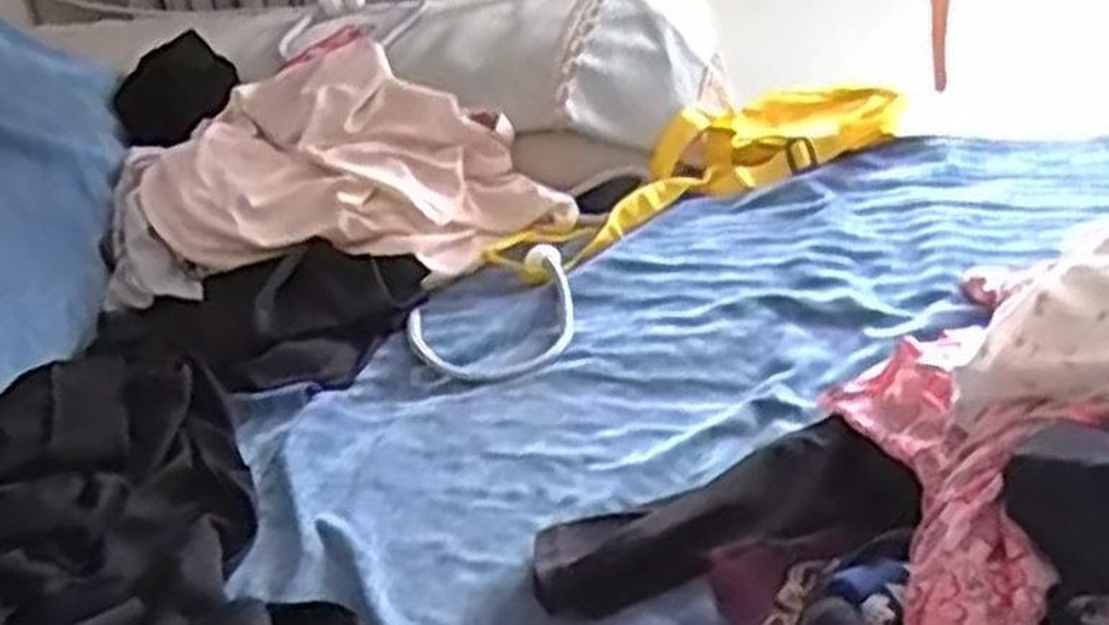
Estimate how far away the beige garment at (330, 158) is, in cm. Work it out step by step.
Edge pixels: (176, 253), (505, 116)
Physical size ≈ 29.7 cm
Size in the image = √((505 − 176)² + (253 − 116)²) = 356 px
Focal length ≈ 1150 px
Distance from the camera = focal length × physical size / size in the image = 1150 × 29.7 / 356 = 95.9 cm
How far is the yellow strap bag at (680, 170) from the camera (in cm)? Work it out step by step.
Edge pixels: (482, 255), (888, 88)
Physical size ≈ 37.2 cm
Size in the image = √((888 − 482)² + (255 − 88)²) = 439 px
Distance from the camera = focal length × physical size / size in the image = 1150 × 37.2 / 439 = 97.4 cm
